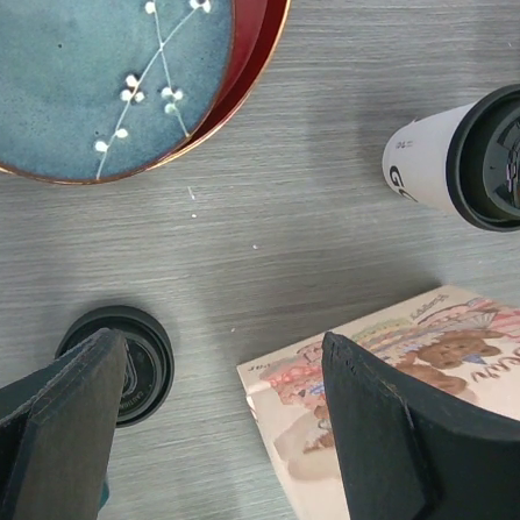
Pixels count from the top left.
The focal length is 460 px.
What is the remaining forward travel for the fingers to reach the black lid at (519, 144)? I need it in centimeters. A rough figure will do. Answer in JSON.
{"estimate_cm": 15}
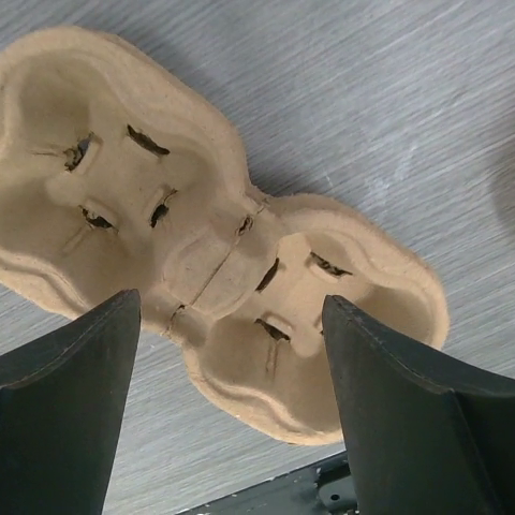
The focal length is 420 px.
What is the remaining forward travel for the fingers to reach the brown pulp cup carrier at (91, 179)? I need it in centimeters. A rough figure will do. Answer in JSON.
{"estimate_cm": 7}
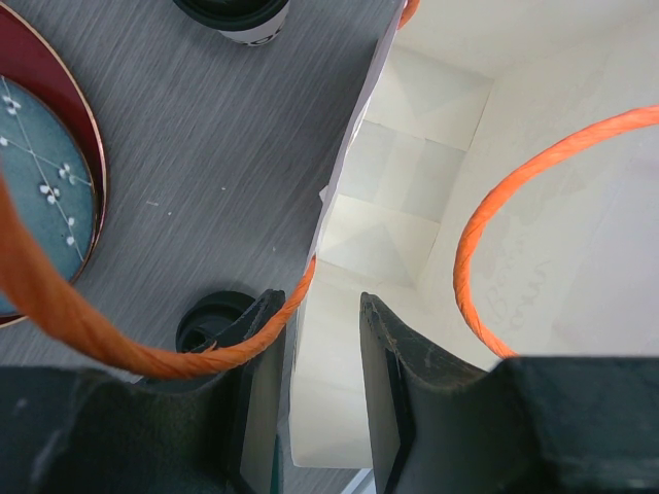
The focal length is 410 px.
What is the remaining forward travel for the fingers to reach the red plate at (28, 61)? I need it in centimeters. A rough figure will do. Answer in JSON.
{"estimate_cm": 25}
